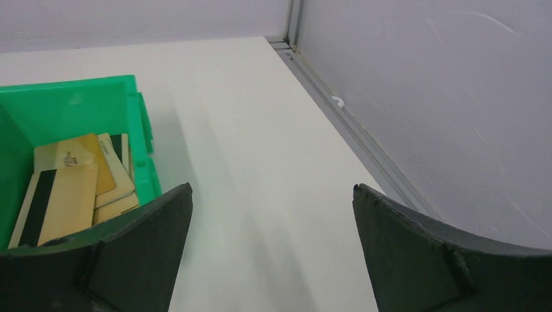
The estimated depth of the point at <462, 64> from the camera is 287 millimetres.
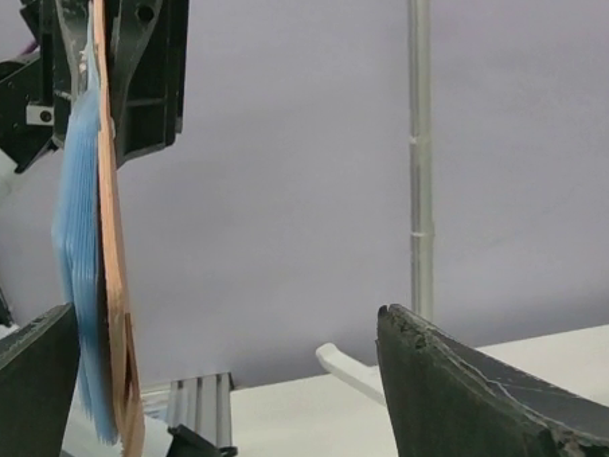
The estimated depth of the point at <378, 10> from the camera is 701 millimetres.
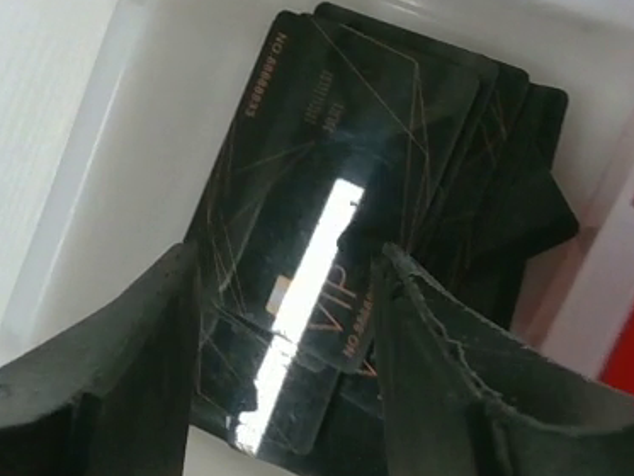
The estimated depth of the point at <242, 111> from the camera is 204 millimetres.
